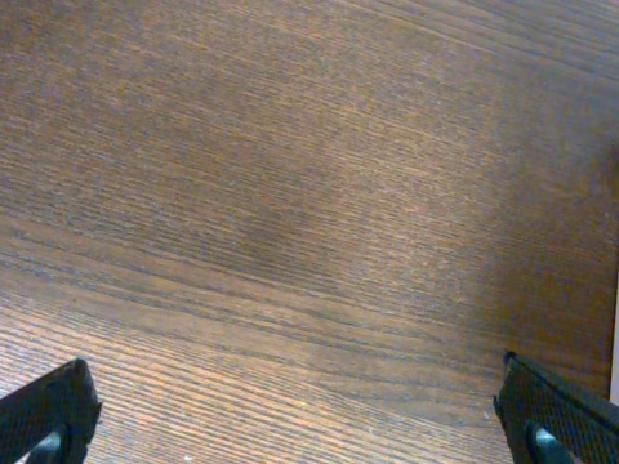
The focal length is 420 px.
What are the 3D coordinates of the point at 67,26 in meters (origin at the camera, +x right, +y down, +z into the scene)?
(-0.110, -0.093, 0.186)

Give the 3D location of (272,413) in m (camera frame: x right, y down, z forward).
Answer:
(-0.014, 0.068, 0.157)

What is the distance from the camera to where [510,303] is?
0.573 ft

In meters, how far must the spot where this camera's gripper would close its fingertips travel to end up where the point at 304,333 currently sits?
0.070

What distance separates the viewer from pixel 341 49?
0.642ft

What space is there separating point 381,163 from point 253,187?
0.057 metres

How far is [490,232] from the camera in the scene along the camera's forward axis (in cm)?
18.1

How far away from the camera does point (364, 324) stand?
16.7 cm

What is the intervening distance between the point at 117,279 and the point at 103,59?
0.099 m

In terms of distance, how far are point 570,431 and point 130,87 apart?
7.56 inches

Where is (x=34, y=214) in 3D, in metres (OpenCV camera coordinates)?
(-0.111, -0.007, 0.165)

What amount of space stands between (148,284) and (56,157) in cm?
6.7

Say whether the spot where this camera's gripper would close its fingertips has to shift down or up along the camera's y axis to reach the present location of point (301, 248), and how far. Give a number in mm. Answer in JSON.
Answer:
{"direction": "up", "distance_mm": 27}

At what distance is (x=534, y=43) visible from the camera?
0.207 meters

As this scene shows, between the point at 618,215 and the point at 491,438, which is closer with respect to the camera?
the point at 491,438

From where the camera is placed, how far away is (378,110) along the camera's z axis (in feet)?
0.623

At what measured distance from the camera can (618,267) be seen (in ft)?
0.599

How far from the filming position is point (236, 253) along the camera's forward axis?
0.169 metres

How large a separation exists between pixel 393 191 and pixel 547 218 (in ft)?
0.228

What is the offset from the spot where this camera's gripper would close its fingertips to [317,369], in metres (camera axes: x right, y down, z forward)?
(0.006, 0.019, 0.067)

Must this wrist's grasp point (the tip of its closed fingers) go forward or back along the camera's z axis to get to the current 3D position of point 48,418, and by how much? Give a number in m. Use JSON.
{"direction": "back", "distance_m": 0.019}

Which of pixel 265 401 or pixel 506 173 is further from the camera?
pixel 506 173

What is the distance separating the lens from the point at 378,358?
16.5 centimetres

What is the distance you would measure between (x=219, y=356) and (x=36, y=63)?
0.492 feet
